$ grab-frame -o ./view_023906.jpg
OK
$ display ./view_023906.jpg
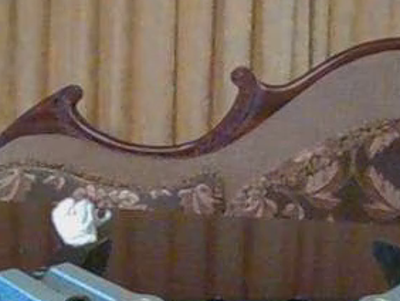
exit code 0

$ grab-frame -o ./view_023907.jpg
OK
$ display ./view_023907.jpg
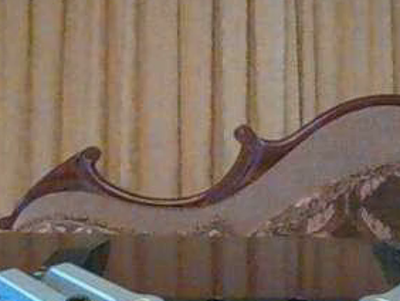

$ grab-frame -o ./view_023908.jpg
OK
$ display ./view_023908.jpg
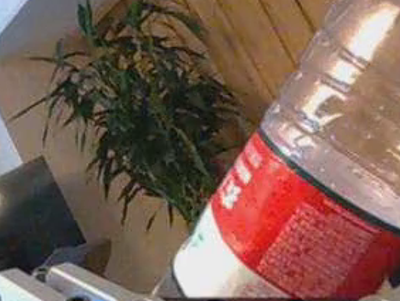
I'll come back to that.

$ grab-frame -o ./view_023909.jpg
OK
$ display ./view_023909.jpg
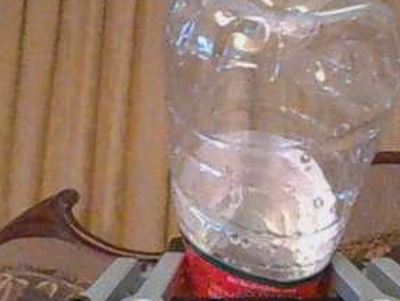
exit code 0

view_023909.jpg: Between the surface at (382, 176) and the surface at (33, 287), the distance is 1.09 meters.
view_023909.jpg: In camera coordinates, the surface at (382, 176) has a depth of 1.73 meters.
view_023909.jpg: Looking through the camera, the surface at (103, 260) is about 1.81 meters away.
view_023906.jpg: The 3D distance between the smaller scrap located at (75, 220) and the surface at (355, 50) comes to 1.40 meters.
